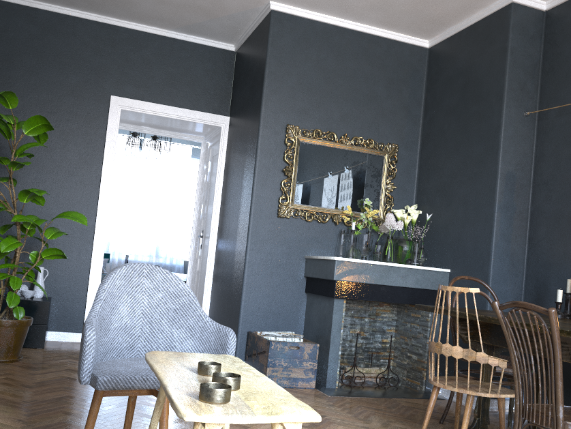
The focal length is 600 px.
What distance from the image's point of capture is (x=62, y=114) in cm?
550

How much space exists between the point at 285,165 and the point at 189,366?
11.1 feet

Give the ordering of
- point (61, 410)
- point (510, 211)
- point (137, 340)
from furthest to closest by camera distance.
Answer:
1. point (510, 211)
2. point (61, 410)
3. point (137, 340)

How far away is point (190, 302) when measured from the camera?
105 inches

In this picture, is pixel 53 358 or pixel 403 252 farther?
pixel 403 252

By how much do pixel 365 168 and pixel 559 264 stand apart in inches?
69.9

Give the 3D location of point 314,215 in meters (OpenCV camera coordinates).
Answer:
(0.24, 0.01, 5.02)

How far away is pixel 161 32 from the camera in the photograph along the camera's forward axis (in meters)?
5.84

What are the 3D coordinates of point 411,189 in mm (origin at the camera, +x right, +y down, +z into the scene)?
(1122, -217, 5376)

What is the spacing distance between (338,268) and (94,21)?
3.29 meters

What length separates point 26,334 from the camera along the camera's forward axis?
4.35m

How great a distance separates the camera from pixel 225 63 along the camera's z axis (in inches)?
238

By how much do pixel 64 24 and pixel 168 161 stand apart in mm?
4868

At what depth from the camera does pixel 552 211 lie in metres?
4.22

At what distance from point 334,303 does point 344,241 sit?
0.73 metres

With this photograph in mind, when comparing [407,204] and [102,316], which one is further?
[407,204]

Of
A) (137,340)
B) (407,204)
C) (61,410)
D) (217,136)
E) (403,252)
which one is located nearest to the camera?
(137,340)

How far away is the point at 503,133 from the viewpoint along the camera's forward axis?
4.39 meters

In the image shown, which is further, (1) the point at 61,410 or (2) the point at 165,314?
(1) the point at 61,410

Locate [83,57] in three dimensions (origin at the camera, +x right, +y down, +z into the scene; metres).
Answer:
(-1.86, -1.44, 5.59)

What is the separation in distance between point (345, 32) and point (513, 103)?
5.20 feet

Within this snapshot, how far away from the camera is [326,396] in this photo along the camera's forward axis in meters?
4.13

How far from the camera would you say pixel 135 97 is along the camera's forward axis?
5732 millimetres
